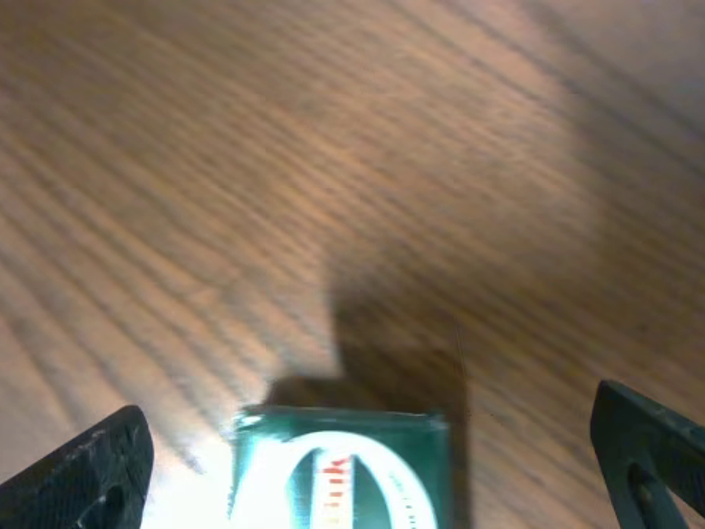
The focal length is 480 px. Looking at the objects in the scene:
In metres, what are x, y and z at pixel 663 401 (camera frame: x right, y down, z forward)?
(0.100, 0.044, 0.151)

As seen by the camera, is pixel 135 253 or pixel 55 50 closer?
pixel 135 253

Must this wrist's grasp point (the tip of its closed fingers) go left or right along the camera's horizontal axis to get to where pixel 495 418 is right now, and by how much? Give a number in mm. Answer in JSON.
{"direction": "right", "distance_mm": 47}

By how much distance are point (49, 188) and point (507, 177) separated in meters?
0.177

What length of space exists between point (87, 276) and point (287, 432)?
0.342 ft

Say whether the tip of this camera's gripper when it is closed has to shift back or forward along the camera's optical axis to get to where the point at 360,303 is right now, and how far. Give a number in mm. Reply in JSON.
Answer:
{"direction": "forward", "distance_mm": 73}

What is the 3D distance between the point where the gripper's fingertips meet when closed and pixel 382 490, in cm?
4.2

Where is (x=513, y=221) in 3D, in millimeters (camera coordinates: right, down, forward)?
(56, -15, 167)

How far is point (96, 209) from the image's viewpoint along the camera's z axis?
0.607 ft

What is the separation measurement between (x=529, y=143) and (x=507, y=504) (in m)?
0.123

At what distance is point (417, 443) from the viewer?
5.13 inches

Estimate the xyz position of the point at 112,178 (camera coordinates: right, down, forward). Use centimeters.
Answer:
(-9.4, -3.4, 18.7)

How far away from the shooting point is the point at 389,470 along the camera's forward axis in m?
0.128

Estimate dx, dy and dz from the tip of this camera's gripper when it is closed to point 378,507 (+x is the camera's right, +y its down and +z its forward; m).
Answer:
(0.006, 0.030, 0.031)

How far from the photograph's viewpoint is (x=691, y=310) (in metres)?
0.155

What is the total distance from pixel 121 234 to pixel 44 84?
7.7 cm

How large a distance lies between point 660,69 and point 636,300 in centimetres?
8.5

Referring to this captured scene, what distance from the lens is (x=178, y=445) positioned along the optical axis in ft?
0.543

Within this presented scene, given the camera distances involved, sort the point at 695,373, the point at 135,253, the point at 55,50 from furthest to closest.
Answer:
the point at 55,50 > the point at 135,253 > the point at 695,373

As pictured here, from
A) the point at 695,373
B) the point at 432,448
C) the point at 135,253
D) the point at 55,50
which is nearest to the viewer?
the point at 432,448

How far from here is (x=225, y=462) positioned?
0.163 meters

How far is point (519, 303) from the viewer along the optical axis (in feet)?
0.530

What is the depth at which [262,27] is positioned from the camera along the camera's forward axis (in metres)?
0.191

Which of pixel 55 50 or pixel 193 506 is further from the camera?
pixel 55 50

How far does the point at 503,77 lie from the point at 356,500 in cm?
15.2

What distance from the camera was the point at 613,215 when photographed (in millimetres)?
163

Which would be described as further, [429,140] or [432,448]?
[429,140]
